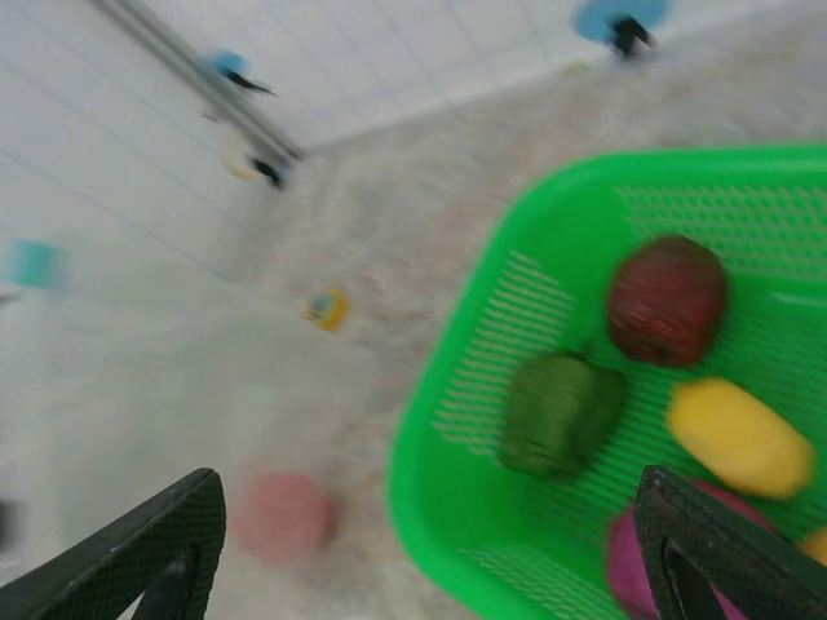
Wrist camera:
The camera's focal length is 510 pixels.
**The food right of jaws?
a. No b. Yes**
b

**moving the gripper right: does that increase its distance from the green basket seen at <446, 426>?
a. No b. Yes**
a

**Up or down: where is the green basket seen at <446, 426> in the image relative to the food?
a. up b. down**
b

